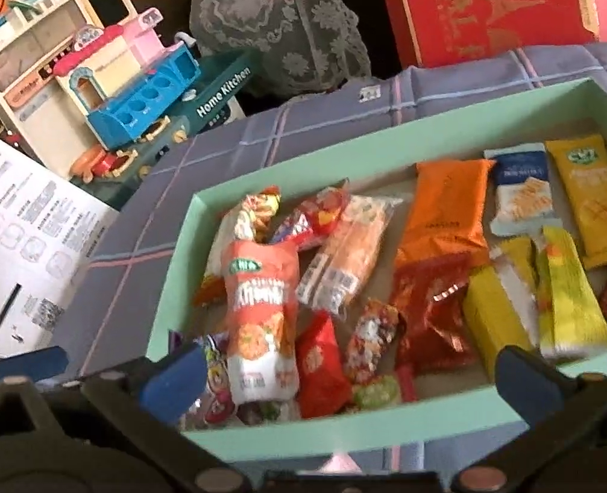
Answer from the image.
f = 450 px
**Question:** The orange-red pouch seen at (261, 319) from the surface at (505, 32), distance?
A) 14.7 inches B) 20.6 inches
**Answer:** B

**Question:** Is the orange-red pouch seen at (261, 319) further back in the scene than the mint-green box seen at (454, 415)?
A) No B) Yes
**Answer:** B

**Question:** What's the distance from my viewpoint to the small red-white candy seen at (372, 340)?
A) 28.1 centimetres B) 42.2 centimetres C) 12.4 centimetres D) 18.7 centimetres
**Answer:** A

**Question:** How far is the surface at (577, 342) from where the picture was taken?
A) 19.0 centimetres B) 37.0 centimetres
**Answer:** A

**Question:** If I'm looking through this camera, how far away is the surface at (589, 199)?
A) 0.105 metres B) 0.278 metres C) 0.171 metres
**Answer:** B

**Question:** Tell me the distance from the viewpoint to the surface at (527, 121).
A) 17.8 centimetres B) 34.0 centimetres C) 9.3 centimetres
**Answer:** B

